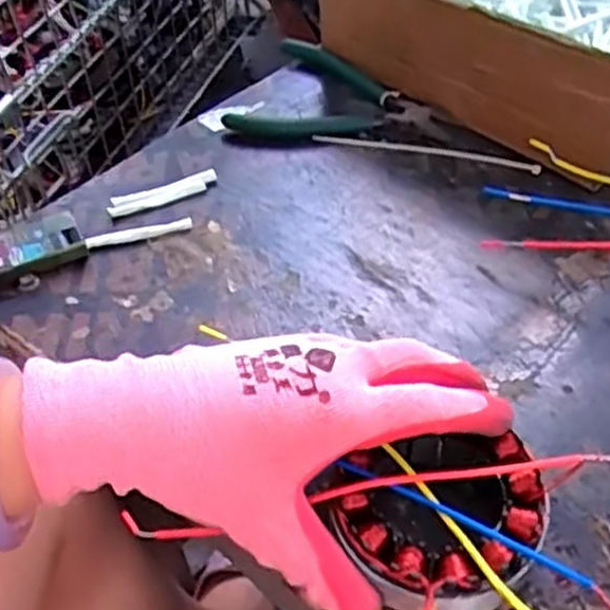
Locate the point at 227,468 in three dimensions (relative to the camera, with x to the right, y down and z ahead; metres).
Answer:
(-0.027, 0.058, 0.279)

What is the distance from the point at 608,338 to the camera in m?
0.409

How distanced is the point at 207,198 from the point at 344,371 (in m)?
0.222

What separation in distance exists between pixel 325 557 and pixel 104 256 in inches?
9.49

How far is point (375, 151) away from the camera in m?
0.512

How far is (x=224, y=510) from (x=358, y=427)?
0.188 ft

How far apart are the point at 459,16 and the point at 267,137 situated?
0.144 m

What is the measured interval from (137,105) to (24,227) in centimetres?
81.1

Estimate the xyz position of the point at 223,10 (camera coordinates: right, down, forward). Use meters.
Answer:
(-0.147, -0.535, 1.438)

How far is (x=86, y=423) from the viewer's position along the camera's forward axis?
0.267 meters

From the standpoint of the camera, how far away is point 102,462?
0.273 metres

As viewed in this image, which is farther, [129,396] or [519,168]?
[519,168]

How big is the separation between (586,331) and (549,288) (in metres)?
0.034

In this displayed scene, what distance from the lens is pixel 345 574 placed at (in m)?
0.295

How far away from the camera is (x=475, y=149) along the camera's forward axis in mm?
517

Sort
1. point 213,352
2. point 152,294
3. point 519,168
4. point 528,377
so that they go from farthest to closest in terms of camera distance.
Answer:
point 519,168
point 152,294
point 528,377
point 213,352

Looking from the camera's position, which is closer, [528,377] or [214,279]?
[528,377]

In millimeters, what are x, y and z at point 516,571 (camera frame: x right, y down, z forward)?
(80, 101, 293)

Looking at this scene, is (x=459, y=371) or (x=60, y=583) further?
(x=60, y=583)

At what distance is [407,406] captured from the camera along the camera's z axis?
29.5 centimetres

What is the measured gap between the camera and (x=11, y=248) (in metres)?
0.444

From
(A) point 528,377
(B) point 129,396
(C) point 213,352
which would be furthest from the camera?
(A) point 528,377

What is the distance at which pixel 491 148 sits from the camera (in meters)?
0.513
